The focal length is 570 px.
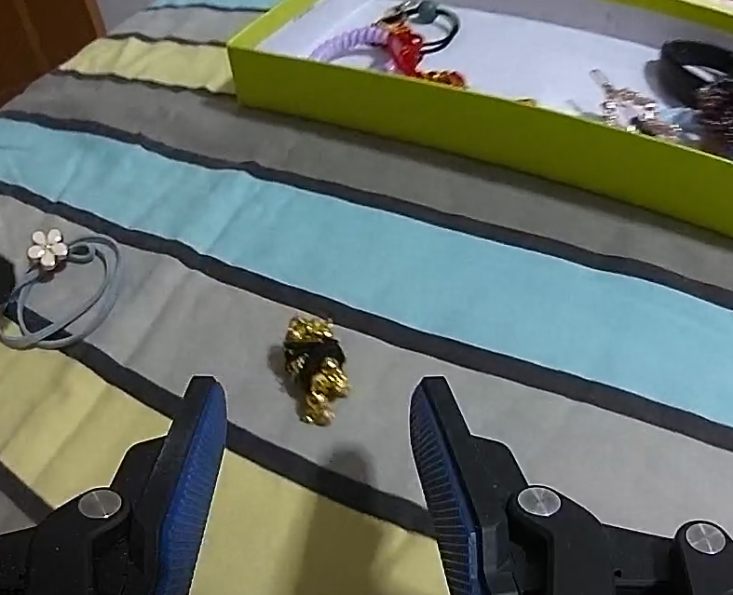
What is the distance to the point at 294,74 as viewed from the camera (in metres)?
0.237

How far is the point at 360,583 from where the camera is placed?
0.429 ft

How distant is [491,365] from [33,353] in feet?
0.519

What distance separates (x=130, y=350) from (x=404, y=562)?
0.112 m

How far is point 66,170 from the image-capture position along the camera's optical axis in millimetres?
252

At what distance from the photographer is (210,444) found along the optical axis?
0.106 metres

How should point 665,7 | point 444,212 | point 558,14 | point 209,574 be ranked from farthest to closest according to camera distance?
point 558,14
point 665,7
point 444,212
point 209,574

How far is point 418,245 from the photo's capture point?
20.1 cm

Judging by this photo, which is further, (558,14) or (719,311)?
(558,14)

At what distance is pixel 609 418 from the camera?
153 millimetres

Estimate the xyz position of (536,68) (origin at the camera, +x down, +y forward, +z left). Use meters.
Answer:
(-0.115, 0.269, -0.089)

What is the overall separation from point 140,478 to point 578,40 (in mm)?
310

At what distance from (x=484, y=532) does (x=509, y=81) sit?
238 millimetres

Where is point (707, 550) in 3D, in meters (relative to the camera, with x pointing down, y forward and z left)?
(0.038, 0.068, -0.051)

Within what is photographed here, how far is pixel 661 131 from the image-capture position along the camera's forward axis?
0.206 m

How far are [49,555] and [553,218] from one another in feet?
0.623

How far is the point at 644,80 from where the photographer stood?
25.7 centimetres

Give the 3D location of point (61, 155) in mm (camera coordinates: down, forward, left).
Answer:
(-72, 261, 158)

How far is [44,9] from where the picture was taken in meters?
0.853

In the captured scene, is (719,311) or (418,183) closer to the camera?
(719,311)

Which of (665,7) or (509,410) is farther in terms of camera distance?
(665,7)

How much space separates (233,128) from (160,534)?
0.219m

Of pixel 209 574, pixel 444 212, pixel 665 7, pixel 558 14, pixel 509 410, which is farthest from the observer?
pixel 558 14
